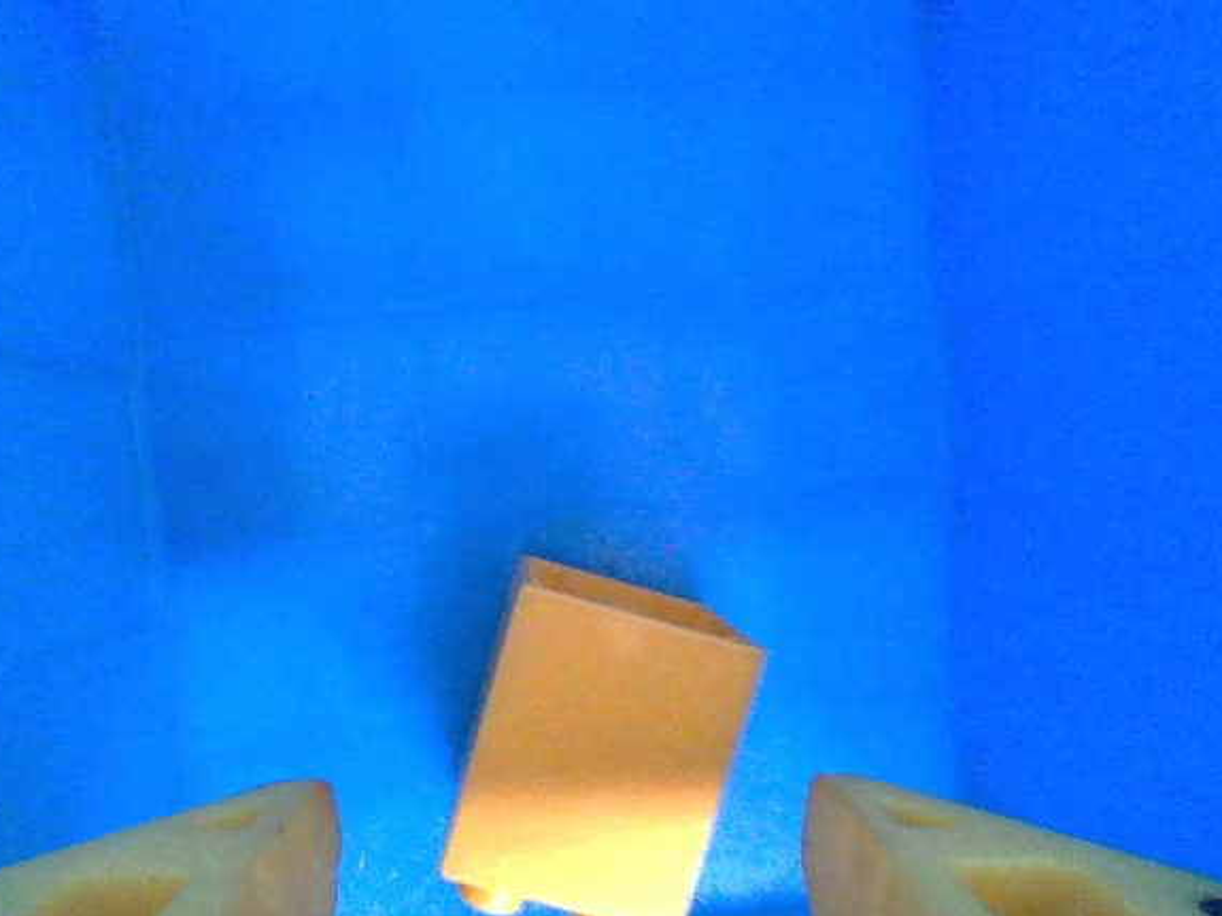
1. How long is the orange brick please, in cm? Leave out the unit.
4.6
2. Width of the orange brick please. I need it in cm. Leave out the unit.
3.2
3. Depth reading at the orange brick, in cm? Leave out the unit.
10.3
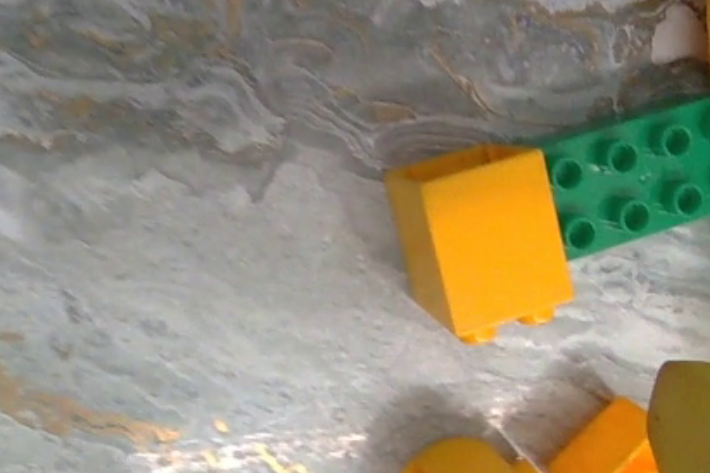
4. Width of the orange-yellow brick at (479, 239) please. I need it in cm. Leave out the unit.
4.1
5. Depth reading at the orange-yellow brick at (479, 239), in cm? Leave out the unit.
16.0
